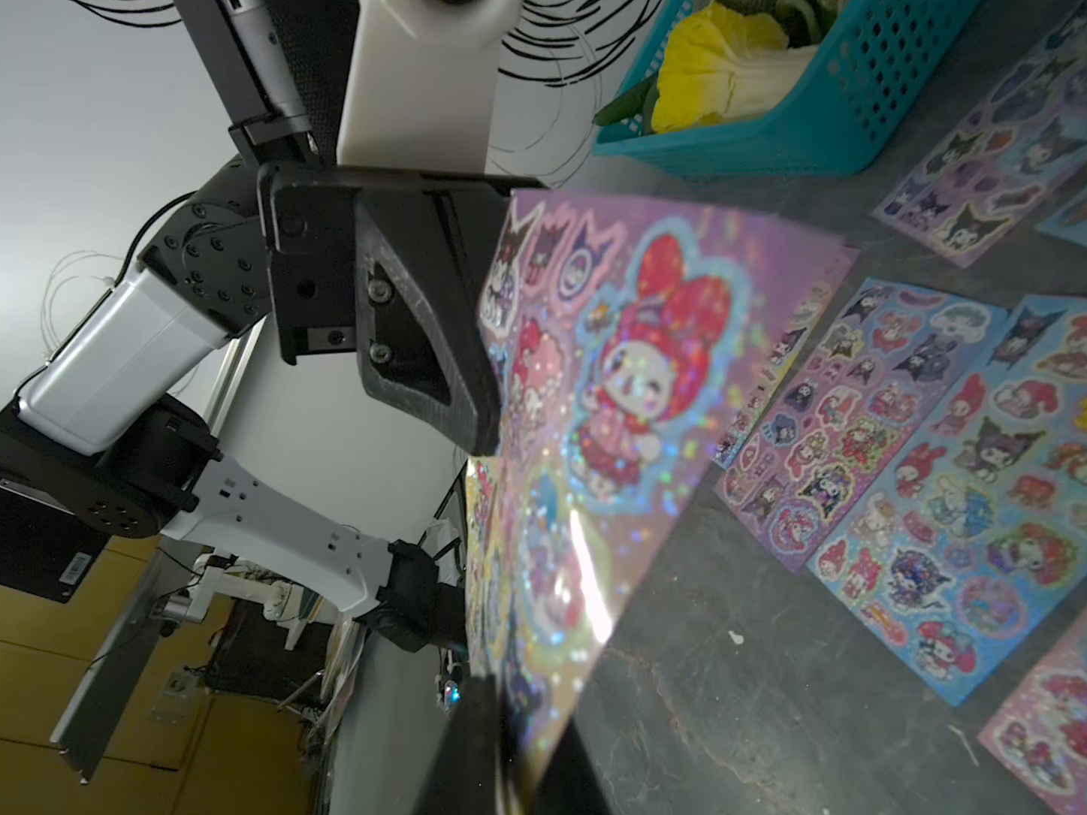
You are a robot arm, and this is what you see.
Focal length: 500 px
Does the pink sticker sheet at (x=907, y=336) fit in 6.4 centimetres of space side to side?
[A] No [B] Yes
Answer: [A] No
